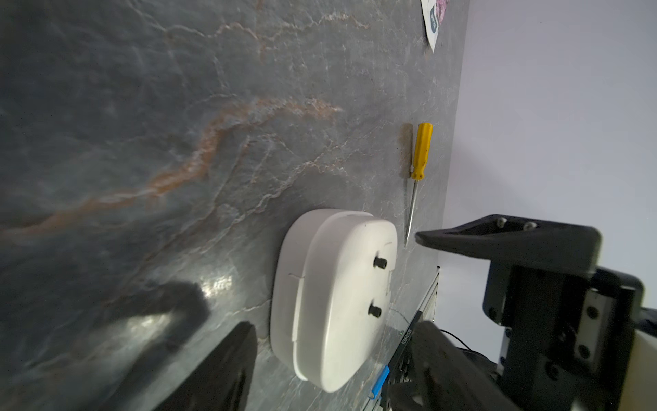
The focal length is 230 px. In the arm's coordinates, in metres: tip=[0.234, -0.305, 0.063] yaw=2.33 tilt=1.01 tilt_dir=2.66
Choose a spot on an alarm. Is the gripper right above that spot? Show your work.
Alarm: pixel (334, 302)
Where the gripper would land: (257, 296)
Offset right in the image: about 0.013 m
Offset up in the image: about 0.005 m (measured in the arm's xy plane; from this camera angle, the point appears below the landing spot)
Image right, in the arm's axes = (cos(yaw), sin(yaw)) = (cos(2.33), sin(2.33)) = (-0.688, 0.725)
Image up, in the arm's axes = (-sin(yaw), cos(yaw)) = (-0.725, -0.688)
Move = offset right * image right + offset up * image up = 0.013 * (-0.688, 0.725) + 0.005 * (-0.725, -0.688) = (-0.013, 0.006) m
Target = tip + move = (0.234, -0.305) + (-0.013, 0.006) = (0.221, -0.299) m
Length of the move = sqrt((-0.013)^2 + 0.006^2) = 0.014 m
Lined up (within 0.02 m)? 0.014 < 0.02, so yes
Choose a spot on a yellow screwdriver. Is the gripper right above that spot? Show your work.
Yellow screwdriver: pixel (421, 149)
Where the gripper would land: (257, 296)
Offset right in the image: about 0.242 m
Offset up in the image: about 0.074 m
Image right, in the arm's axes = (cos(yaw), sin(yaw)) = (cos(2.33), sin(2.33)) = (-0.688, 0.725)
Image up, in the arm's axes = (-sin(yaw), cos(yaw)) = (-0.725, -0.688)
Move = offset right * image right + offset up * image up = 0.242 * (-0.688, 0.725) + 0.074 * (-0.725, -0.688) = (-0.220, 0.125) m
Target = tip + move = (0.234, -0.305) + (-0.220, 0.125) = (0.014, -0.180) m
Length of the move = sqrt((-0.220)^2 + 0.125^2) = 0.253 m
Lined up (within 0.02 m)? 0.253 >= 0.02, so no
